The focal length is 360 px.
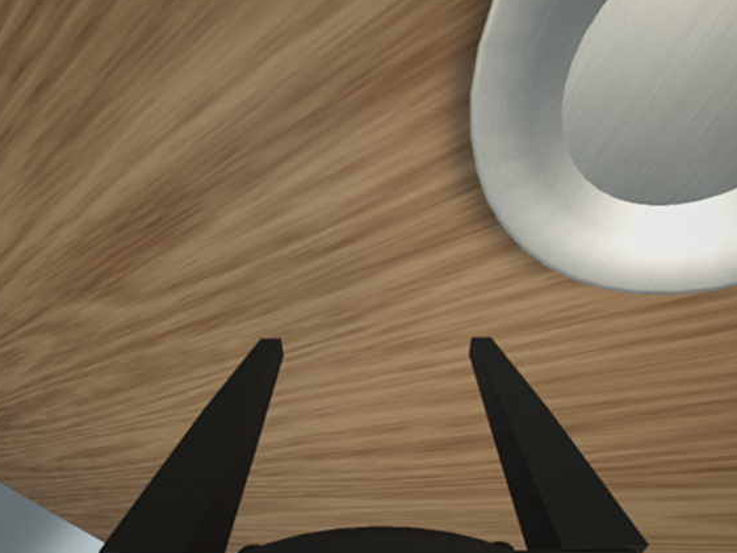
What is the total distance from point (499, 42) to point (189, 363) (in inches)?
14.97

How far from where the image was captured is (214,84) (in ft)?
0.699

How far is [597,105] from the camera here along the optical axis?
0.168 metres

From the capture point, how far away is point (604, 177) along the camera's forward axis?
0.183 m

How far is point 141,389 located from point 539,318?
1.461ft

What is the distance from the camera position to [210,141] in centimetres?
23.3

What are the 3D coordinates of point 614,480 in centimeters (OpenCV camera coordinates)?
(23.0, 19.0, 31.8)

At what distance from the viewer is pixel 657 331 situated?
227 mm

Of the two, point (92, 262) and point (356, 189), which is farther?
point (92, 262)

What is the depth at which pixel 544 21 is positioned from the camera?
0.151 m

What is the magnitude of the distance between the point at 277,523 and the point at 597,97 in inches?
26.89

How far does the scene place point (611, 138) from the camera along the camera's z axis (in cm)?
17.4

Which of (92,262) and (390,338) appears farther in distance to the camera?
(92,262)

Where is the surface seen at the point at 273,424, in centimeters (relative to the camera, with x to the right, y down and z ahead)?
(-10.7, 17.0, 40.6)

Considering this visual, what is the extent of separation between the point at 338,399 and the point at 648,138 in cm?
31.0

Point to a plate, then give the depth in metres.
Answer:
[645,126], 0.167 metres

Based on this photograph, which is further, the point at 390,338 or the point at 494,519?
the point at 494,519

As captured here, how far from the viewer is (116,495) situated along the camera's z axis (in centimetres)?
68.3
